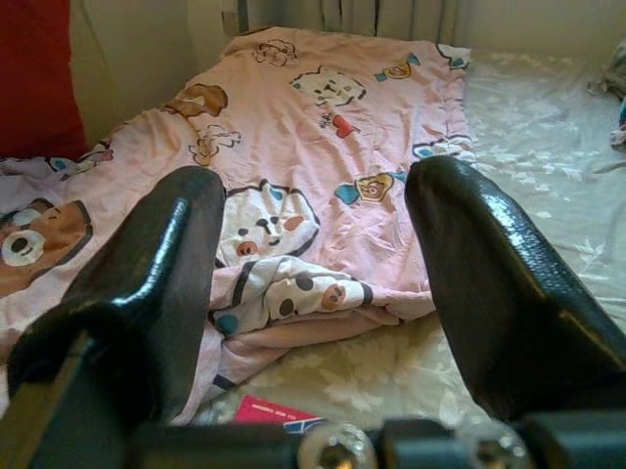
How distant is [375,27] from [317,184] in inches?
35.04

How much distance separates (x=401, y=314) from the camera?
46.5 centimetres

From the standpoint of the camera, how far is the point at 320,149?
2.456 ft

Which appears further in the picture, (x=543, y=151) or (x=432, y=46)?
(x=432, y=46)

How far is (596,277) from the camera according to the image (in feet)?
1.801

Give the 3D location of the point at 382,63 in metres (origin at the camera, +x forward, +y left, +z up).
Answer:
(1.054, -0.190, 0.455)

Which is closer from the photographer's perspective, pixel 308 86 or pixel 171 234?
pixel 171 234

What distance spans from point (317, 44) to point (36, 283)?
0.947 metres

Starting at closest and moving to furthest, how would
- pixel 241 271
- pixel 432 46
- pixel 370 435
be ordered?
1. pixel 370 435
2. pixel 241 271
3. pixel 432 46

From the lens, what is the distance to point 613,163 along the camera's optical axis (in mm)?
752

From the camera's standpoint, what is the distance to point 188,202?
0.241 ft

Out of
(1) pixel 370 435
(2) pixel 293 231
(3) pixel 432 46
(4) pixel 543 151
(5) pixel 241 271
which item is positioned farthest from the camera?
(3) pixel 432 46

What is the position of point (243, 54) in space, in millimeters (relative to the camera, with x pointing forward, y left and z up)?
(1091, 192, 496)

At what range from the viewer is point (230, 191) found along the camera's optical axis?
2.104 ft

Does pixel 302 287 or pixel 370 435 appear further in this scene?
pixel 302 287

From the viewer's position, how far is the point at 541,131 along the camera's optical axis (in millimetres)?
846

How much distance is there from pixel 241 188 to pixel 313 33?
758 mm

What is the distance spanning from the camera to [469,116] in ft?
2.932

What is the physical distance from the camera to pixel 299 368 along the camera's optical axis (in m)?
0.443

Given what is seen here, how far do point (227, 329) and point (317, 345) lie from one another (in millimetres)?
107

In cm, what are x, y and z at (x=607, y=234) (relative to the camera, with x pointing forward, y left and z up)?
(61.4, -46.4, -0.2)

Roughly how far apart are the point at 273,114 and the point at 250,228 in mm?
364

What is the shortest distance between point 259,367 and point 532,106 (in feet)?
2.902
